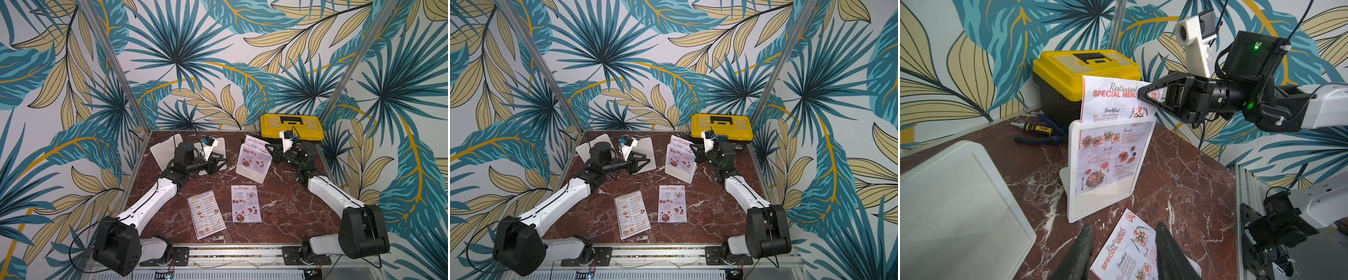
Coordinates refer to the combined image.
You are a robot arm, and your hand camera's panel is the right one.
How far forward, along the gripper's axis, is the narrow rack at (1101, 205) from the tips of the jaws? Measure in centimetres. Roughly 19.7 cm.
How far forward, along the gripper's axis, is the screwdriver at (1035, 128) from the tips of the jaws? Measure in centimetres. Roughly 34.7 cm.
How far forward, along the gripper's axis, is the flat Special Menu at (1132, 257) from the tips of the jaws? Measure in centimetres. Roughly 12.4 cm.
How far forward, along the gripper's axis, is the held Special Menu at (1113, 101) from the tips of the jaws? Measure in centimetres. Roughly 17.0 cm.
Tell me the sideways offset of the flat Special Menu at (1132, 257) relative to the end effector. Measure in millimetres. About 19 mm to the right.
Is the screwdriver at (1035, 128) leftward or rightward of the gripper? Left, no doubt.
